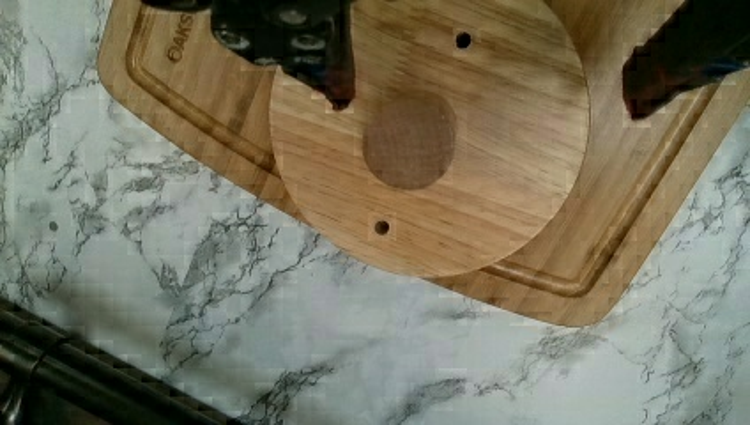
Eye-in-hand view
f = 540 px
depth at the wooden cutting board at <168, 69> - 28.0 cm
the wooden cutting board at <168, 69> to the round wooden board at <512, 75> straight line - 17.4 cm
